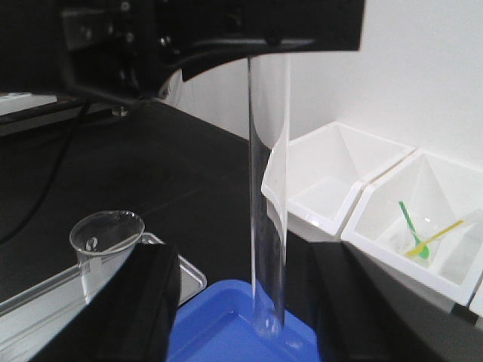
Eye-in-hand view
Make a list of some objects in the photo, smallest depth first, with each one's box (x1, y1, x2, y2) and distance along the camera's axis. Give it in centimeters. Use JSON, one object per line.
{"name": "gray tray", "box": [0, 233, 207, 362], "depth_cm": 41.1}
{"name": "blue tray", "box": [168, 281, 320, 362], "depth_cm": 42.0}
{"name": "yellow plastic utensil", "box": [405, 219, 465, 257], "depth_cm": 52.6}
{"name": "green plastic utensil", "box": [398, 201, 429, 259], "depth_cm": 52.7}
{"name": "white plastic bin", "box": [342, 151, 483, 305], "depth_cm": 60.7}
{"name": "white plastic bin", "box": [288, 122, 414, 241], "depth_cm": 70.9}
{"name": "white plastic bin", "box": [0, 94, 57, 115], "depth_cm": 89.6}

